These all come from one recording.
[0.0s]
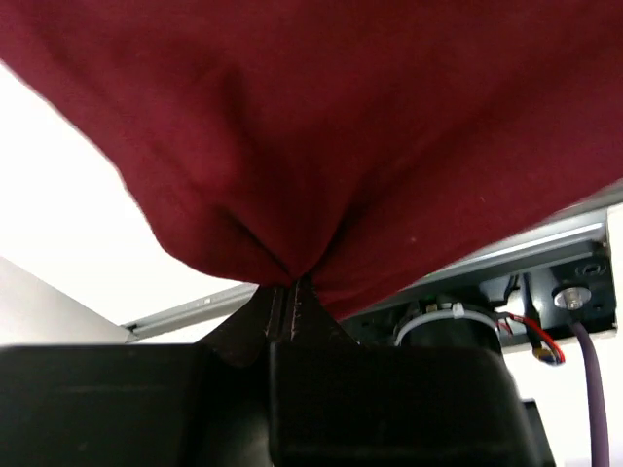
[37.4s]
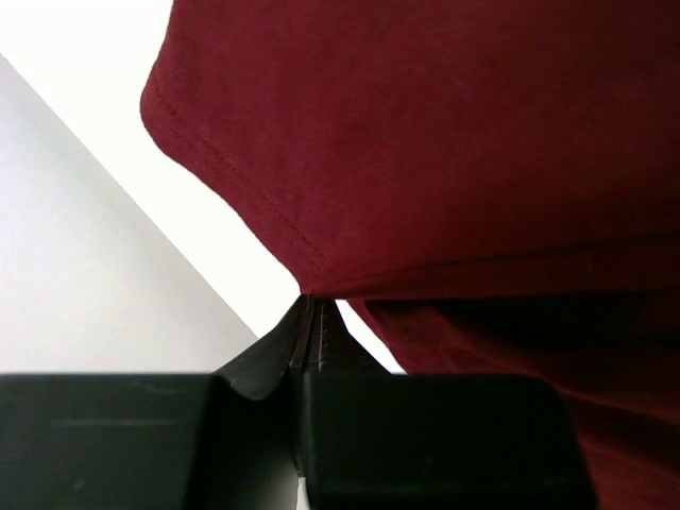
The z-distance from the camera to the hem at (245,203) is 5.3 inches.
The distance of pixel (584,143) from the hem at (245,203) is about 3.7 inches.
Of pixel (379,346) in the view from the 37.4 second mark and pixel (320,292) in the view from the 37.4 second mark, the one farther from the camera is pixel (379,346) in the view from the 37.4 second mark.
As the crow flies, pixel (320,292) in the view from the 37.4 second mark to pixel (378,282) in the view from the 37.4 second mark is 1.1 inches.
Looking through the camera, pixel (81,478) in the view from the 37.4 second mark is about 1.2 inches away.
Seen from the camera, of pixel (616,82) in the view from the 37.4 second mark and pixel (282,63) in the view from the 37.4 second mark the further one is pixel (282,63) in the view from the 37.4 second mark.
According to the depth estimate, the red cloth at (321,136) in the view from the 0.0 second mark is 6.3 inches from the camera.
